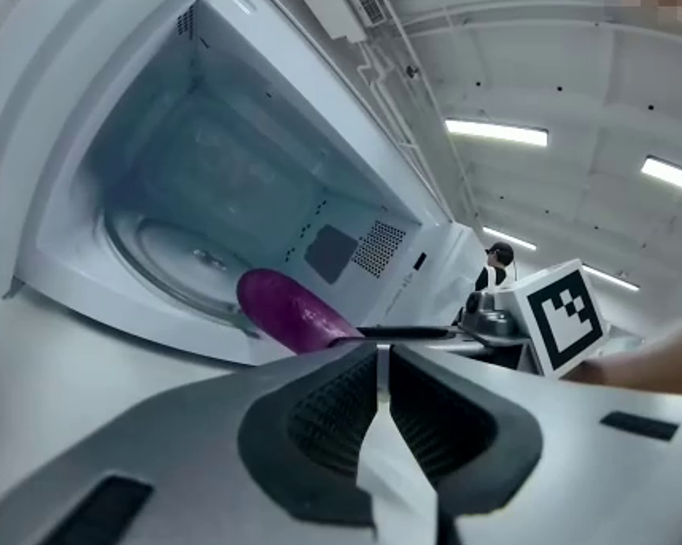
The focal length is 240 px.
Give me the range from the camera to pixel (x=493, y=150). Use m. Just the number.
Answer:
3.18
what's the gap in depth from pixel (x=253, y=289) to pixel (x=468, y=83)
Use m. Just the number.
Answer:
2.08
What's the z-distance of pixel (x=412, y=54) from the camera, in m? Just the number.
Answer:
1.74
I'm checking: pixel (x=286, y=272) further than 0.9 meters from the camera? Reply YES or NO.
Answer:
NO
From the camera, how far is pixel (x=577, y=92), in m? Just the number.
Answer:
1.35
dist pixel (x=286, y=272) to pixel (x=493, y=150), in m? Just the number.
Answer:
4.33
Give me the depth of pixel (x=600, y=293). Use m. Just the number.
Answer:
3.44
